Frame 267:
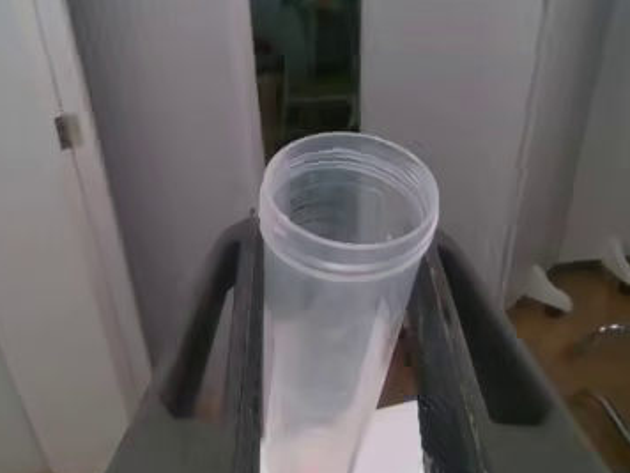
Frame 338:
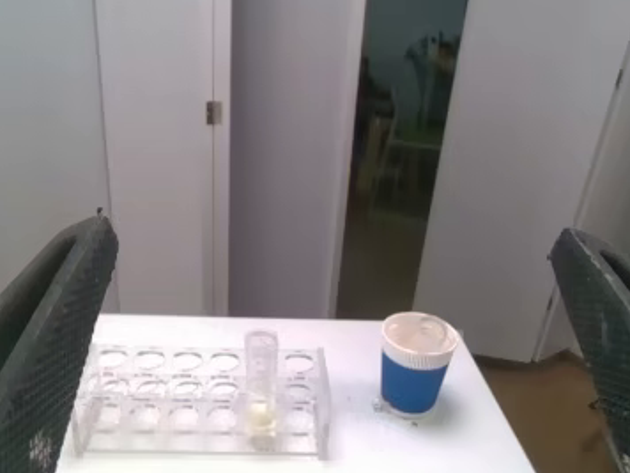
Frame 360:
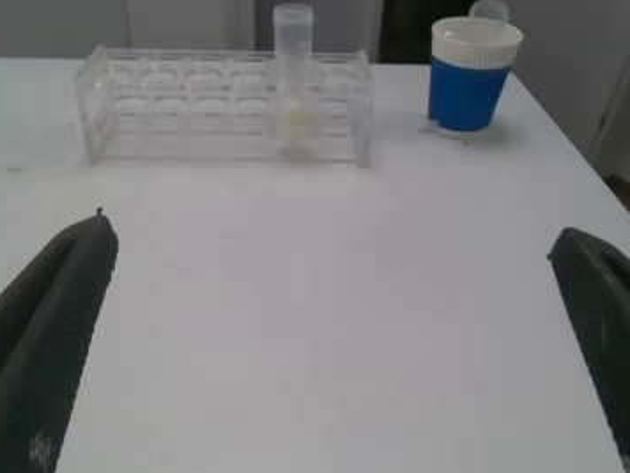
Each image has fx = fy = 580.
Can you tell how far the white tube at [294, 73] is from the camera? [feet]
About 1.6 ft
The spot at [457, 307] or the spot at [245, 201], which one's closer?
The spot at [457, 307]
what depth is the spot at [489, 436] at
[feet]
About 0.9 ft
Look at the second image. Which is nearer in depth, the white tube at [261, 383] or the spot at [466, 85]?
The white tube at [261, 383]
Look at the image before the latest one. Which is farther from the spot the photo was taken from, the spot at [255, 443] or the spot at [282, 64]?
The spot at [282, 64]
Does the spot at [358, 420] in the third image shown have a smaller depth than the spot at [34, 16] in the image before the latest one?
Yes
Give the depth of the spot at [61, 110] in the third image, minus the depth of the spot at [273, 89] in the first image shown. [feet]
-6.6 ft
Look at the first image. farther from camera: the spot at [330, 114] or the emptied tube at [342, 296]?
The spot at [330, 114]
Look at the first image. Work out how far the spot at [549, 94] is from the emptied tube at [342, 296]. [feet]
About 4.8 ft
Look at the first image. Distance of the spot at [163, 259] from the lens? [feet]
About 3.7 ft
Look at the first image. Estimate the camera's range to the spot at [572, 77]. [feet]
About 4.9 ft
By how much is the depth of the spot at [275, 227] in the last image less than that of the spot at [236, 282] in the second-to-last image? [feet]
3.7 ft
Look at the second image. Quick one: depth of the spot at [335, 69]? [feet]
About 3.9 ft
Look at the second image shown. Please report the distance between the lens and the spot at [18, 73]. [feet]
About 4.2 ft
